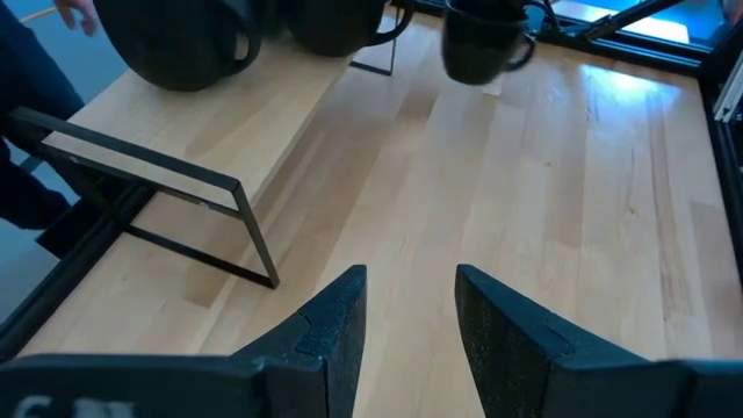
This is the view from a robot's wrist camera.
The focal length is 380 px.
Operator: Which way is the black mug @ <483, 38> from the gripper, left or right?
Robot: right
Operator: How far forward is the black mug @ <483, 38>, measured from the fingertips along where the gripper points (inches)? No need to be exact.
Robot: 15 inches
